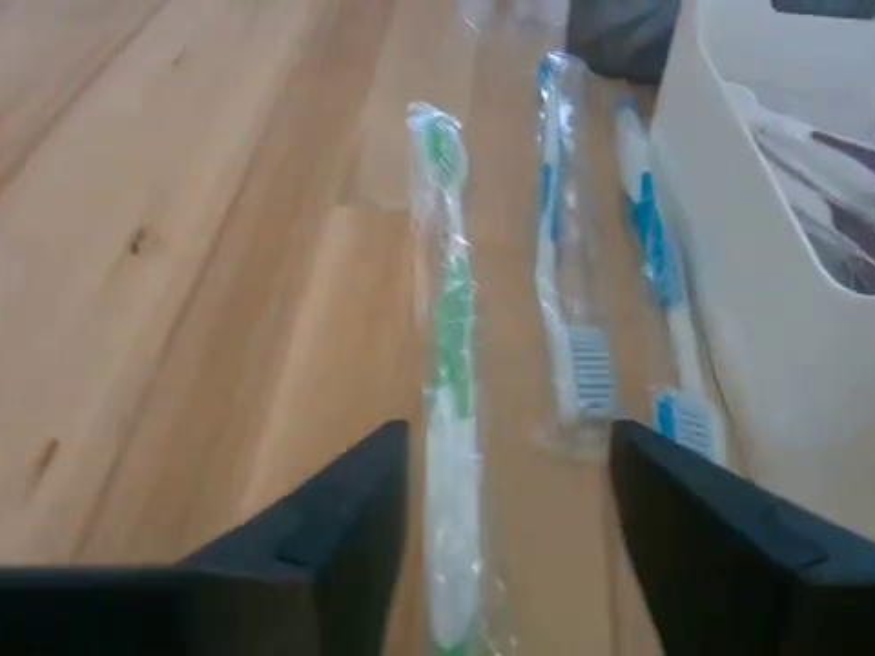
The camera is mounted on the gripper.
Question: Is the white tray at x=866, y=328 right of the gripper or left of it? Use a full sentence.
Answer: To center on the white tray at x=866, y=328, the arm must translate right.

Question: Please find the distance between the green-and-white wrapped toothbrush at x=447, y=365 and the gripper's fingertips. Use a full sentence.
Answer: Measured at the fingertips, my distance to the green-and-white wrapped toothbrush at x=447, y=365 is 0.063m.

